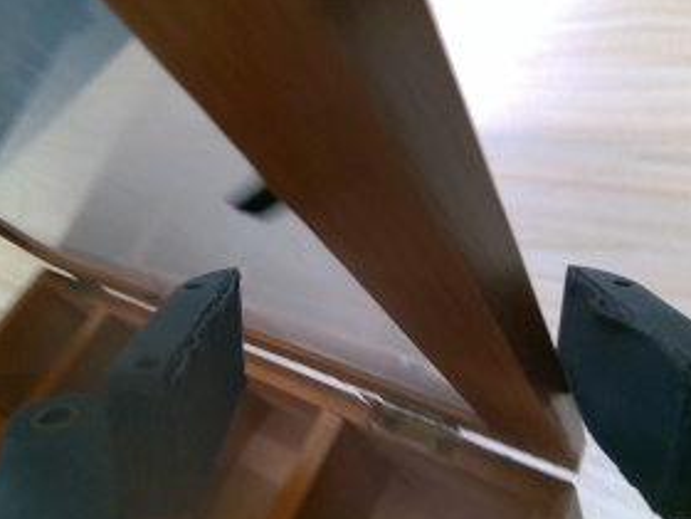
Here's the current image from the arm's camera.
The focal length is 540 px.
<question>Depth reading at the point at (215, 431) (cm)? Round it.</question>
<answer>About 8 cm</answer>
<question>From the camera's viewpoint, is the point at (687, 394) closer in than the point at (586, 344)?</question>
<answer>Yes</answer>
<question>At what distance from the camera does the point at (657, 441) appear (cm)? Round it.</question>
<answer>About 7 cm</answer>
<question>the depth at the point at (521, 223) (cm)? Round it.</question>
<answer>About 23 cm</answer>
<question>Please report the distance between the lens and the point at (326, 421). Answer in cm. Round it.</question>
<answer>About 16 cm</answer>
